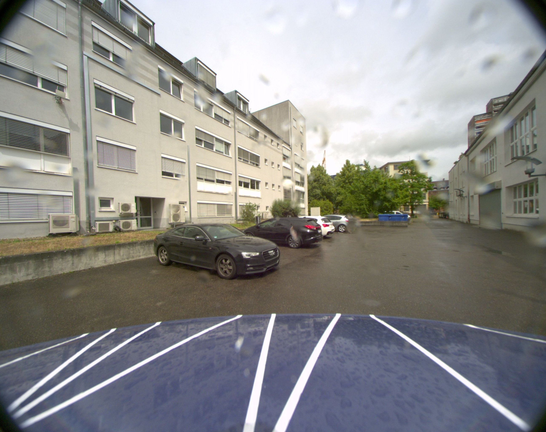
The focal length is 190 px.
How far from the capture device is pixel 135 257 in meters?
6.96

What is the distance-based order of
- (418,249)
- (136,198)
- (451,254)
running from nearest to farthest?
(451,254), (418,249), (136,198)

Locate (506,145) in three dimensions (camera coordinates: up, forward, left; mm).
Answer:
(5262, 13922, -16849)

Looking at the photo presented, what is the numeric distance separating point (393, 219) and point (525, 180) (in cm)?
1126

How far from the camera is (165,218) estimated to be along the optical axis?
13.7 meters

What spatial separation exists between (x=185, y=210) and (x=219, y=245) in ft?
36.2

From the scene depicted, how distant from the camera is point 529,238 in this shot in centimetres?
1016

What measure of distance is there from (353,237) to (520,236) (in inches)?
352

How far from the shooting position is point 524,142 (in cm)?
1187

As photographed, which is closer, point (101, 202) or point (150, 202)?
point (101, 202)

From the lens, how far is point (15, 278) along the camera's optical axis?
15.4 ft

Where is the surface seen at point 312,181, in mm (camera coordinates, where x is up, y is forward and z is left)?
(8647, 45637, -9161)

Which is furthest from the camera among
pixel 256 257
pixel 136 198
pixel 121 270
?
pixel 136 198

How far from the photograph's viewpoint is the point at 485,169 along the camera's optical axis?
19.0m

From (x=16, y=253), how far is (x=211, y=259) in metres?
6.12

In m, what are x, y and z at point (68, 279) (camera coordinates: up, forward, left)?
(-1.73, 5.45, 5.84)

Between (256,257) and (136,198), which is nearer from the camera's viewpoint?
(256,257)

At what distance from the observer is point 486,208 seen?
1797 centimetres

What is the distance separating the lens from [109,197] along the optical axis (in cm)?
1073

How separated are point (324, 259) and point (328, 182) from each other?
1608 inches

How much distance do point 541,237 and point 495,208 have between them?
7380 mm

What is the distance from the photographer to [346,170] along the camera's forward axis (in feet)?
149

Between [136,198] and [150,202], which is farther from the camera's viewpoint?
[150,202]
